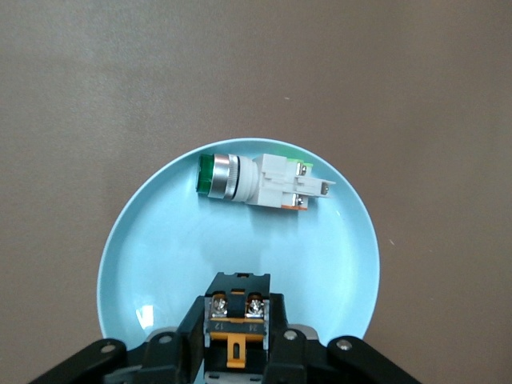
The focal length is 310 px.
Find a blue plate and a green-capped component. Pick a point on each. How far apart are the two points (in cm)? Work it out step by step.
Blue plate: pixel (173, 238), depth ≈ 19.9 cm
Green-capped component: pixel (205, 167), depth ≈ 18.2 cm
Offset across the image ≈ 5.0 cm
Depth offset = 19.9 − 18.2 = 1.7 cm
Distance = √(offset across the image² + depth offset²) = √(5.0² + 1.7²) = 5.3 cm
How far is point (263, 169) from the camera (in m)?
0.18
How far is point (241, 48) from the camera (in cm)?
21.0
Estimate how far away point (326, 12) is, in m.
0.23
